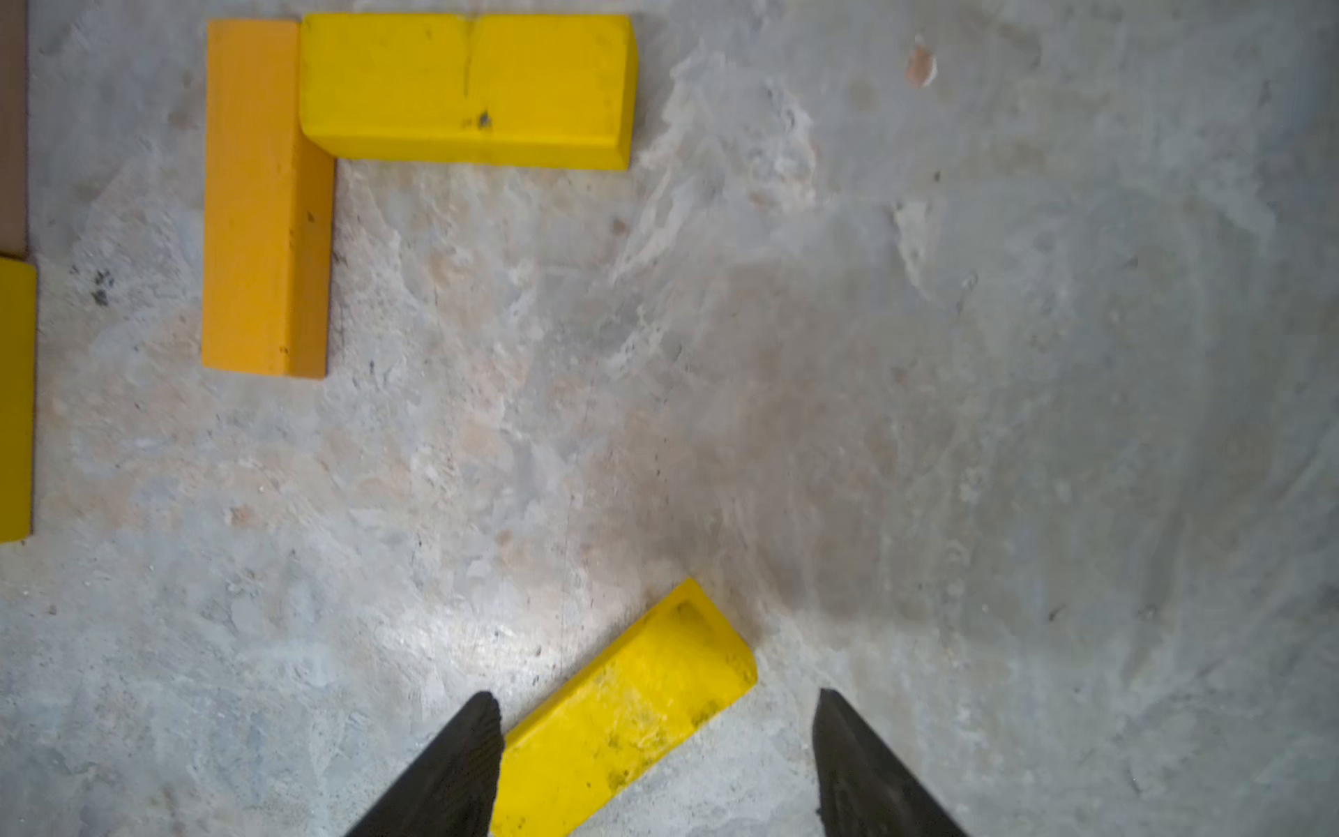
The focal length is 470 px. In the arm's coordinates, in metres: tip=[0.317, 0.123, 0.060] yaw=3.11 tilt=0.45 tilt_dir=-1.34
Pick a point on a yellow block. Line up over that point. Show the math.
Yellow block: at (676, 669)
Where the gripper would land: (668, 638)
Gap right in the picture ≈ 0.002 m
Gap up in the picture ≈ -0.008 m
Picture right, in the arm's axes = (cos(yaw), sin(yaw)) = (cos(3.11), sin(3.11)) = (-1.000, 0.032)
Picture up, in the arm's axes = (-sin(yaw), cos(yaw)) = (-0.032, -1.000)
Move = gap right × picture right + gap up × picture up = 0.002 × (-1.000, 0.032) + (-0.008) × (-0.032, -1.000) = (-0.002, 0.008) m
Goal = tip + move = (0.317, 0.123) + (-0.002, 0.008) = (0.315, 0.131) m
Length of the move = √((-0.002)² + 0.008²) = 0.008 m
Lined up before the move (within 0.02 m)? 0.008 < 0.02, so yes
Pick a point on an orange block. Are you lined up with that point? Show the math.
Orange block: at (267, 172)
Where the gripper would land: (668, 638)
Gap right in the picture ≈ -0.115 m
Gap up in the picture ≈ 0.122 m
Picture right, in the arm's axes = (cos(yaw), sin(yaw)) = (cos(3.11), sin(3.11)) = (-1.000, 0.032)
Picture up, in the arm's axes = (-sin(yaw), cos(yaw)) = (-0.032, -1.000)
Move = gap right × picture right + gap up × picture up = -0.115 × (-1.000, 0.032) + 0.122 × (-0.032, -1.000) = (0.111, -0.126) m
Goal = tip + move = (0.317, 0.123) + (0.111, -0.126) = (0.428, -0.003) m
Length of the move = √(0.111² + (-0.126)²) = 0.168 m
Lined up (within 0.02 m)? 0.168 ≥ 0.02, so no
